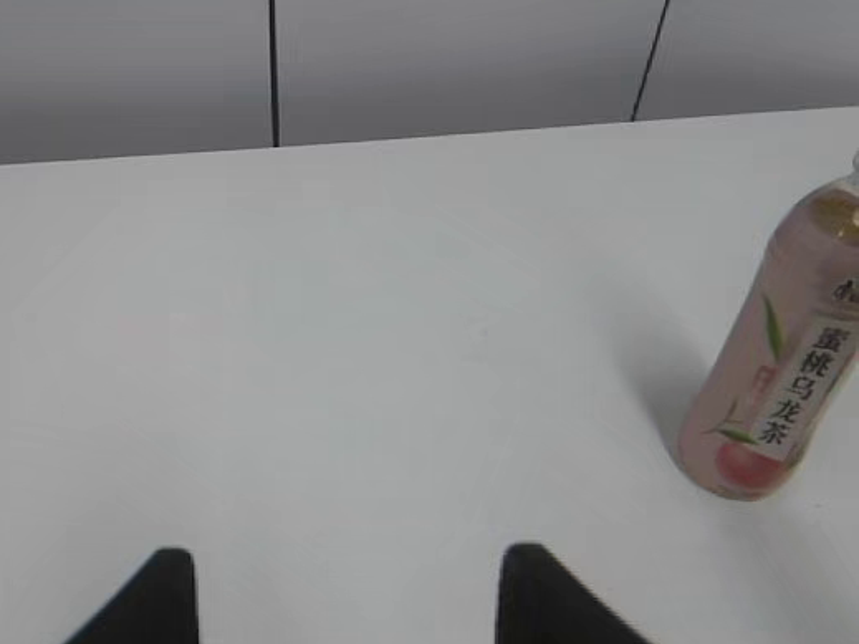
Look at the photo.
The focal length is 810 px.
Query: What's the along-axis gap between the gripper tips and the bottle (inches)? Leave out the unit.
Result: 11.3
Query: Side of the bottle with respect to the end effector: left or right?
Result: right
